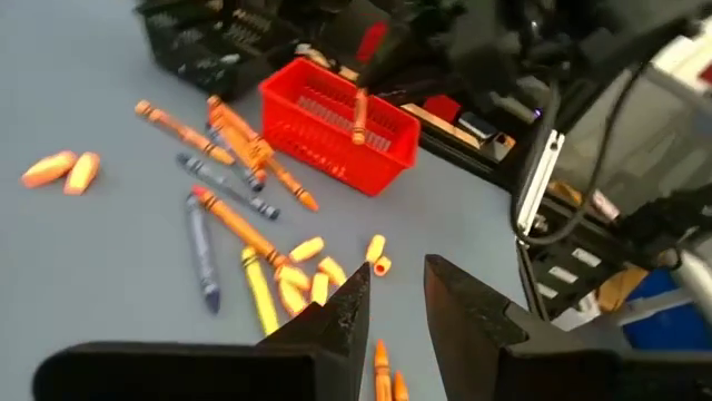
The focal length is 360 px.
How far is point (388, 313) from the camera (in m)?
0.26
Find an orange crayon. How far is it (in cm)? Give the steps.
Location: (236, 223)
Endpoints: (193, 185), (282, 265)
Size in the image = √((282 - 193)² + (265 - 185)²) = 120 px
Actual size ≈ 8.8 cm
Depth = focal length × actual size / size in the image = 360 × 8.8 / 120 = 26.4 cm
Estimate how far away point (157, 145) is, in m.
0.28
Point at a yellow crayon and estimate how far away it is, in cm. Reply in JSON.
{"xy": [250, 263], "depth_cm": 23.1}
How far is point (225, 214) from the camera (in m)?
0.25
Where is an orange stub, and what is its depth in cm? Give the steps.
Location: (85, 170)
Endpoints: (68, 194), (96, 154)
Size in the image = √((96 - 68)² + (194 - 154)²) = 49 px
Actual size ≈ 3.1 cm
Depth = focal length × actual size / size in the image = 360 × 3.1 / 49 = 22.8 cm
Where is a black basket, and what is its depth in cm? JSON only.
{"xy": [198, 59], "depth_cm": 33.7}
